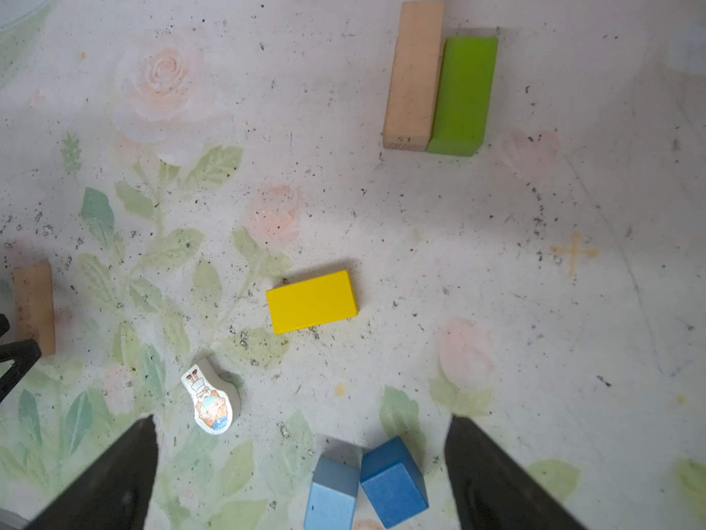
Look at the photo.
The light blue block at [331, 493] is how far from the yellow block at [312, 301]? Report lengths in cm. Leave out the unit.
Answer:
11.1
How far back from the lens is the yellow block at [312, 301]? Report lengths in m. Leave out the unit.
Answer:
0.238
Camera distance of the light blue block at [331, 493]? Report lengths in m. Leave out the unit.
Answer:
0.216
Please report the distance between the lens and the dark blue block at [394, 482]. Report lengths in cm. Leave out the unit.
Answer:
20.7
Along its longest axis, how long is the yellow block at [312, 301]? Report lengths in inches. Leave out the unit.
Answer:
2.4
